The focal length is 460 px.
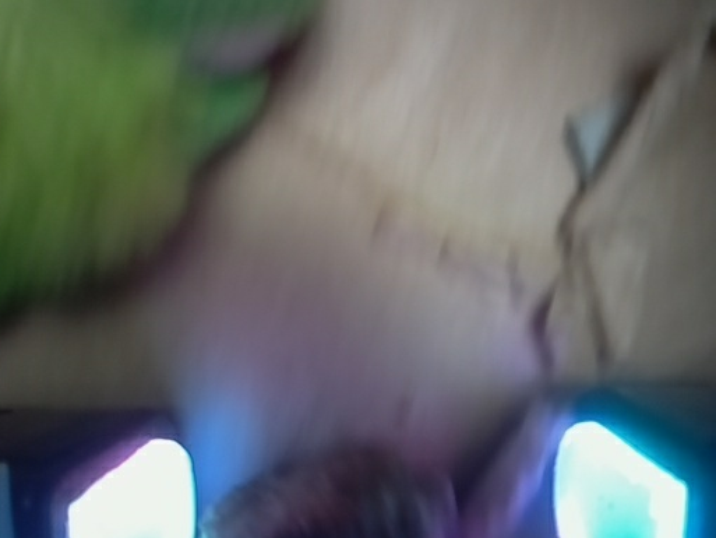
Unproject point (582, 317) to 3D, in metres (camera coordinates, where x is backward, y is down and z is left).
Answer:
(-0.063, 0.007, -0.031)

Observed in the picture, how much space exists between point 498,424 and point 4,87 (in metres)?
0.064

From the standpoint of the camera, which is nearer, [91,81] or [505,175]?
[91,81]

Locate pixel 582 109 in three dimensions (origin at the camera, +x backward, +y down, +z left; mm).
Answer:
(-62, -22, -31)

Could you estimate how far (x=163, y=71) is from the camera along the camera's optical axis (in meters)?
0.035

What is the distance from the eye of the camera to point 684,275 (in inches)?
2.52

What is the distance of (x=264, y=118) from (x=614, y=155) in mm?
46

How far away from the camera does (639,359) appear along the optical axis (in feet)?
0.210

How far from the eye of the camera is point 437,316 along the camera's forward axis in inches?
2.38

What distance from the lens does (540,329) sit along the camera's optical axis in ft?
0.205

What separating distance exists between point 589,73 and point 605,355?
3.9 centimetres

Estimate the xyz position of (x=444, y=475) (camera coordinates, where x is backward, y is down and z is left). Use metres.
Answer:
(-0.061, 0.028, -0.012)

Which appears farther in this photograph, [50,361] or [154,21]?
[50,361]

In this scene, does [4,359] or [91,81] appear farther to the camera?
[4,359]

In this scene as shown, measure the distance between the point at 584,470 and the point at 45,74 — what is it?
0.073 meters

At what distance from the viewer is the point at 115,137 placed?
0.034m

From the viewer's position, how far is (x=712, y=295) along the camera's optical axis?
6.5cm

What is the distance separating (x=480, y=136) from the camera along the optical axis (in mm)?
60

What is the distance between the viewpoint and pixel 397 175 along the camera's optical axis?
0.193 feet
